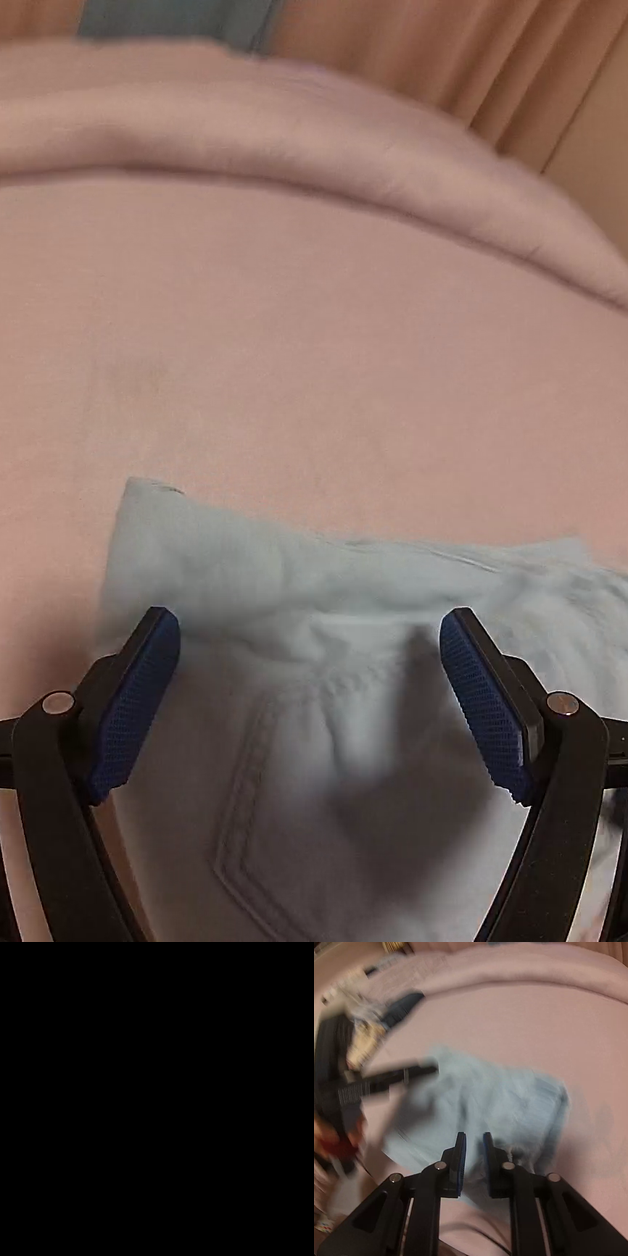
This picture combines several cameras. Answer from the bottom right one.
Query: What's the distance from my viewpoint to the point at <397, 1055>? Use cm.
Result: 37.5
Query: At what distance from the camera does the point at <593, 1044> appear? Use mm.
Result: 179
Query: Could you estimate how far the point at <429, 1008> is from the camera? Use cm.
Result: 48.4
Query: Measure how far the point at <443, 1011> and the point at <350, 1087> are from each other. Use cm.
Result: 42.1
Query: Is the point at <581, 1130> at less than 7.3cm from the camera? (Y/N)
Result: N
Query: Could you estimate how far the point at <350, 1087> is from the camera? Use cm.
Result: 9.0
